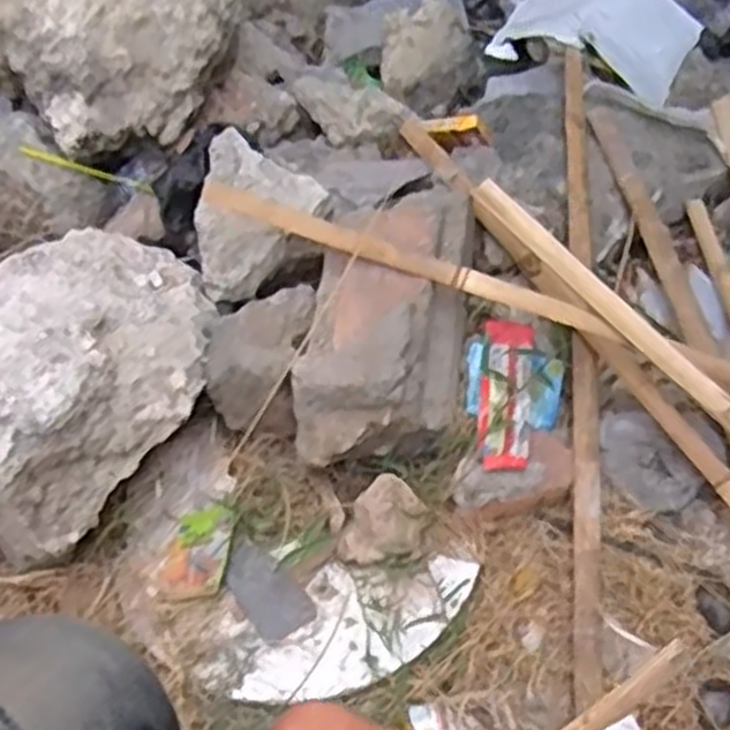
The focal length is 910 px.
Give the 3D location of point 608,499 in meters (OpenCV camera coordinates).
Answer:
(0.251, 0.140, 0.921)

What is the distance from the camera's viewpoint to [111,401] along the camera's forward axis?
2.894 feet

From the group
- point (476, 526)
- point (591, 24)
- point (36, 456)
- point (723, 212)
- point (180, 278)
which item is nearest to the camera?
point (36, 456)

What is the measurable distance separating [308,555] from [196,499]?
0.511ft

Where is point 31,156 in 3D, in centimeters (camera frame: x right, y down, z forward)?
(-40.4, -25.0, 115.4)

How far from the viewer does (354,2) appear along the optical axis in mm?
1475

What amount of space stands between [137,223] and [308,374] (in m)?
0.377

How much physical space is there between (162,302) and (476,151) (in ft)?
1.483

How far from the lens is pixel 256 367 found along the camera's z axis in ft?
3.017

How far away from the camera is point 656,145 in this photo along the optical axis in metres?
1.161

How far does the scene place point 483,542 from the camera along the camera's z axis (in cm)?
90.5

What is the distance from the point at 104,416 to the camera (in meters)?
0.871

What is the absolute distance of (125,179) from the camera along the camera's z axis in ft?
3.897

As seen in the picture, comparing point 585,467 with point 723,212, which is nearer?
point 585,467

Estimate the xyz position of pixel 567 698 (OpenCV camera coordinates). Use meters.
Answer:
(0.187, 0.307, 0.810)

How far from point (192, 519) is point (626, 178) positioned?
0.653 meters

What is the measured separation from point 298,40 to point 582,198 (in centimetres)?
53.8

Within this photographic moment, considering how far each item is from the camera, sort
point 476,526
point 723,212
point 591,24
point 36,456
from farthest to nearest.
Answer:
point 591,24, point 723,212, point 476,526, point 36,456

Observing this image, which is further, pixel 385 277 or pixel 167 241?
pixel 167 241

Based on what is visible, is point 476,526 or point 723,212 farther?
point 723,212

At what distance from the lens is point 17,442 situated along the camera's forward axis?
79.9 centimetres

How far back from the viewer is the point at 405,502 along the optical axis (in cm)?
91.7

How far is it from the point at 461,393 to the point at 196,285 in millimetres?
320
